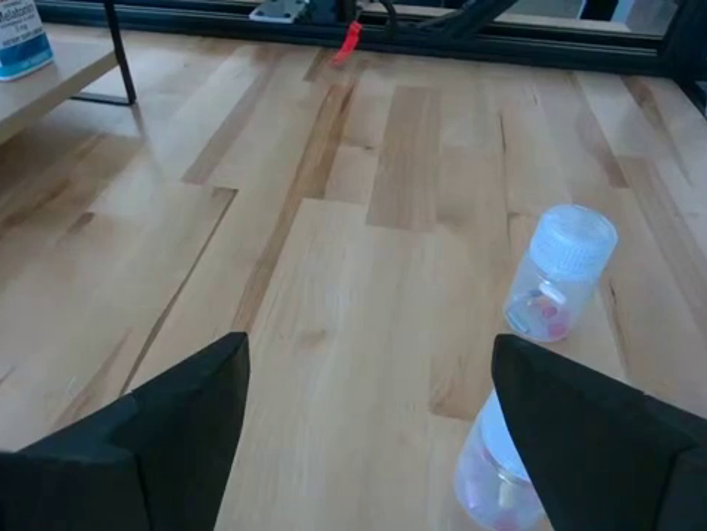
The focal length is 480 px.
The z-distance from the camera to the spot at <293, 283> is 0.307 metres.
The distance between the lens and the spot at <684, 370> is 0.289 metres.
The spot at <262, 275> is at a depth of 0.310 metres.
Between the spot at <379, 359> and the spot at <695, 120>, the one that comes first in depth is the spot at <379, 359>.
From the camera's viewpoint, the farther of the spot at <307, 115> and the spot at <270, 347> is the spot at <307, 115>.
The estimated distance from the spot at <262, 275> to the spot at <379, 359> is 0.095 metres.
